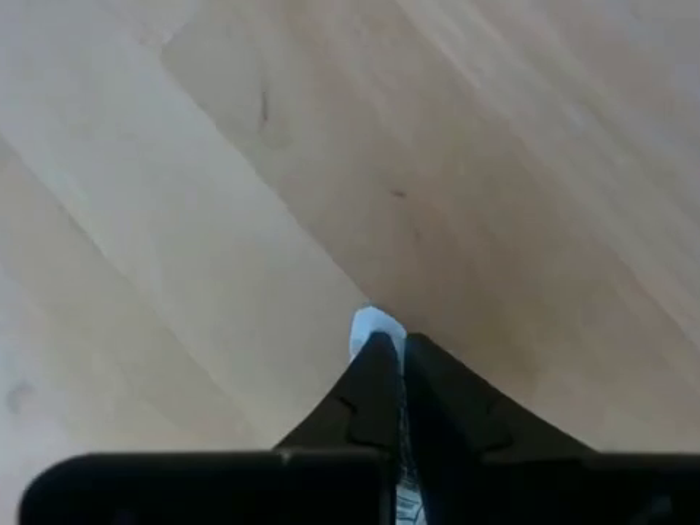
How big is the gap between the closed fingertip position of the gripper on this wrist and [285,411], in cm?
3.3

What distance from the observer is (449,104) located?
99mm

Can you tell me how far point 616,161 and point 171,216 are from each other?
10.0cm

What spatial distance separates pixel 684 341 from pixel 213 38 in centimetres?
12.1

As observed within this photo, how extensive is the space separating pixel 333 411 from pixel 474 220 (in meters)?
0.054

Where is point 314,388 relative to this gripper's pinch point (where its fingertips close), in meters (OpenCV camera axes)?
(-0.019, 0.011, 0.006)

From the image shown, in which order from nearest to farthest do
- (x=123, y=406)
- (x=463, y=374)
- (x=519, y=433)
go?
(x=519, y=433) → (x=463, y=374) → (x=123, y=406)

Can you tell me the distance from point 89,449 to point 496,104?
14.1 centimetres

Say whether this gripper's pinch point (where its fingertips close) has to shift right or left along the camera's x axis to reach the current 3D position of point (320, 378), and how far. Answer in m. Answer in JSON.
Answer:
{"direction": "left", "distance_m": 0.018}

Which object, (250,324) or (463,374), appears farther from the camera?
(250,324)

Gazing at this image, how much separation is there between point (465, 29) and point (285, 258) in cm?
6.3

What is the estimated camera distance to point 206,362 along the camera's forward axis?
0.397 feet

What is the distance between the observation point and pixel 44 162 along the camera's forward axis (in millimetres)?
121

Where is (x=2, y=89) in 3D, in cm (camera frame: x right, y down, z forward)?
(-8.9, -4.4, 12.0)

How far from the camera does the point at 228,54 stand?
10.7 centimetres

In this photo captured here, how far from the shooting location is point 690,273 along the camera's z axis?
9.4 cm

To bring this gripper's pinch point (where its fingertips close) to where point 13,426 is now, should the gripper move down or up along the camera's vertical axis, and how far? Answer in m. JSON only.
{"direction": "down", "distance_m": 0.029}

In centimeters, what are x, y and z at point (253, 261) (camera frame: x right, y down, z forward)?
(-2.3, 0.0, 11.4)

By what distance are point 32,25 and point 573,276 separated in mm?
140

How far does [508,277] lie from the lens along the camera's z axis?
0.102 meters

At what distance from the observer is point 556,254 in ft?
0.325

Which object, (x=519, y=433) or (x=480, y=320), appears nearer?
(x=519, y=433)

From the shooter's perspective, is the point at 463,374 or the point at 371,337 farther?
the point at 371,337

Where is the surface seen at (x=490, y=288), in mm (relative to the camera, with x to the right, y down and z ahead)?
(31, 6, 103)

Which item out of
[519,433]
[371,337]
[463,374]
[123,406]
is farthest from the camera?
[123,406]

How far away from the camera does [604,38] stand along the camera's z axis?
0.298 ft

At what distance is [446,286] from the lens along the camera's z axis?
10.5 cm
